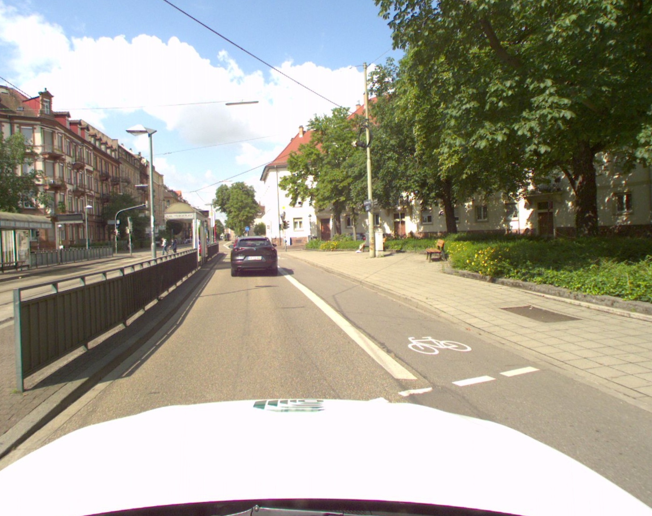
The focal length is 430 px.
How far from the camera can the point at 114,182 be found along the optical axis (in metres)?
70.8

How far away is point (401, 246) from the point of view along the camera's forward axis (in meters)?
25.8

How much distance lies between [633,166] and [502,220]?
35.4 m

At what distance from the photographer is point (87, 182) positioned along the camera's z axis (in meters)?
59.1

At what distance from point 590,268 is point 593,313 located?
99.7 inches

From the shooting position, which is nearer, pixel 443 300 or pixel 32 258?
pixel 443 300

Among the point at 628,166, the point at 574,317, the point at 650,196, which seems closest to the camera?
the point at 574,317

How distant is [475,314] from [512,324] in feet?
2.65

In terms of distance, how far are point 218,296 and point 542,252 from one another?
30.4 ft

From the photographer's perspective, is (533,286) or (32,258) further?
(32,258)

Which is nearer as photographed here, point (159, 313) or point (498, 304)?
point (159, 313)

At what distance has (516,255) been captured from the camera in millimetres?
11093

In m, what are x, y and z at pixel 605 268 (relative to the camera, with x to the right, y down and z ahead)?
(5.65, 0.19, 9.56)

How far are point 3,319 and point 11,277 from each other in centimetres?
1145

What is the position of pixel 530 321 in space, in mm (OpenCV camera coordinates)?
(3213, 994, 7357)

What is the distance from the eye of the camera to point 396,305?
372 inches

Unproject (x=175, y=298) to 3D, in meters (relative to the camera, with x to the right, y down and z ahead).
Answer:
(-3.55, 0.93, 9.75)

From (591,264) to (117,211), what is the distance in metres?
64.0

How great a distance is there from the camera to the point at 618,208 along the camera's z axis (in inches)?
1374

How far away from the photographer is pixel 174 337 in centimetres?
645

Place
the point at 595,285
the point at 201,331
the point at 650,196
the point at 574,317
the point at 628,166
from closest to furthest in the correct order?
the point at 201,331
the point at 574,317
the point at 595,285
the point at 628,166
the point at 650,196

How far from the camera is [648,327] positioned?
6757 millimetres

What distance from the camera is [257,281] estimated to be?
1413 cm
